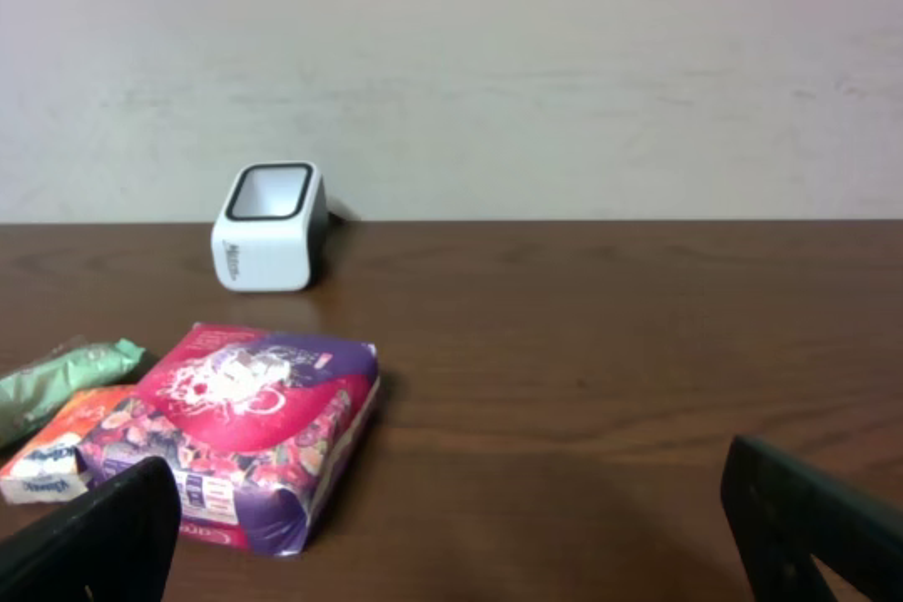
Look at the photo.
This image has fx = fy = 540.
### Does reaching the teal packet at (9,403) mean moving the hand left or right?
left

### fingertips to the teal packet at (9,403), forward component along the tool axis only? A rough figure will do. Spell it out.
eight inches

